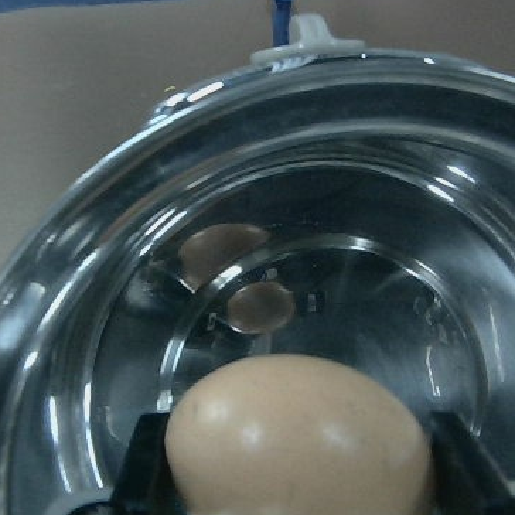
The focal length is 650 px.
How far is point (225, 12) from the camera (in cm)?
25.5
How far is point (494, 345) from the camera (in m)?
0.233
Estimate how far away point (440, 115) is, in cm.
17.4
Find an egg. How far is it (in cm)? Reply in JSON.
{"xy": [294, 453], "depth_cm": 12.9}
